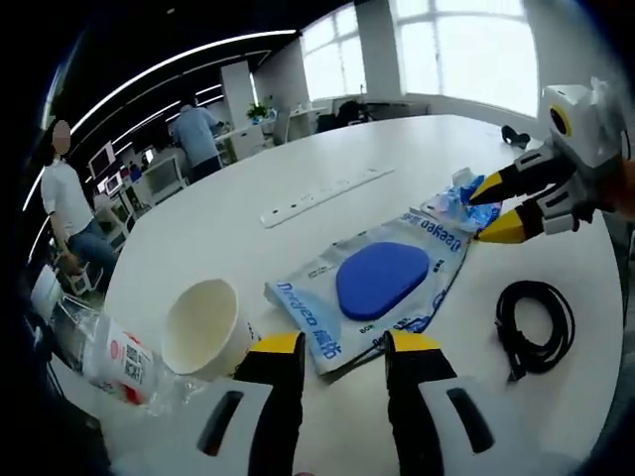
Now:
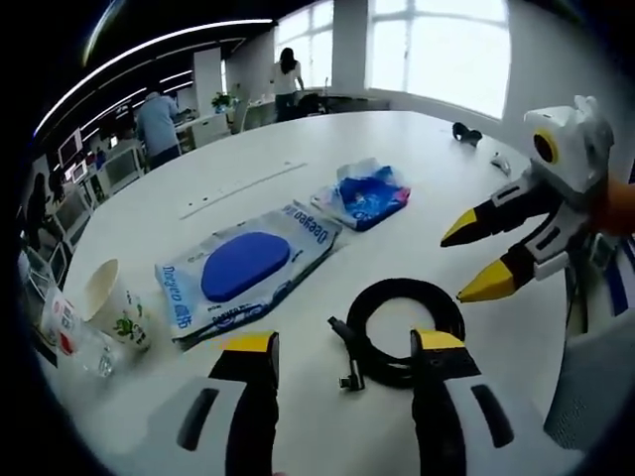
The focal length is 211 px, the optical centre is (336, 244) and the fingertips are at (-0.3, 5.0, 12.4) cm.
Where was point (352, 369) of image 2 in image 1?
[513, 362]
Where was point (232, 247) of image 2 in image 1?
[364, 259]
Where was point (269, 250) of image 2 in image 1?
[410, 260]
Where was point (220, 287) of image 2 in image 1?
[368, 304]
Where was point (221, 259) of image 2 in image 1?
[356, 272]
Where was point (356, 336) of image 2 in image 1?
[510, 331]
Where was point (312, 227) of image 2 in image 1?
[442, 236]
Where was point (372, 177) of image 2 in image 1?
[472, 185]
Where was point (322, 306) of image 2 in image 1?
[474, 312]
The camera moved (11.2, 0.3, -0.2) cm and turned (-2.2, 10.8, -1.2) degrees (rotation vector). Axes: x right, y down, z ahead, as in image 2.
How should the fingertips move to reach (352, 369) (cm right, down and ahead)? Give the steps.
In image 1: (513, 362)
Lens distortion: too large to triangulate
Estimated depth ≈ 13.5 cm
Right of the camera ≈ 1.2 cm
Down from the camera ≈ 9.2 cm
Offset = (right, down, depth) - fingertips = (1.2, 9.2, 13.5) - (-0.3, 5.0, 12.4) = (1.5, 4.2, 1.1) cm
Is that point where the fingertips would close? no
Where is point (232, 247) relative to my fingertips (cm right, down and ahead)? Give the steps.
In image 1: (364, 259)
Lens distortion: too large to triangulate
Estimated depth ≈ 22.9 cm
Right of the camera ≈ -12.4 cm
Down from the camera ≈ 0.4 cm
Offset = (right, down, depth) - fingertips = (-12.4, 0.4, 22.9) - (-0.3, 5.0, 12.4) = (-12.1, -4.6, 10.5) cm
Is that point where the fingertips would close? no
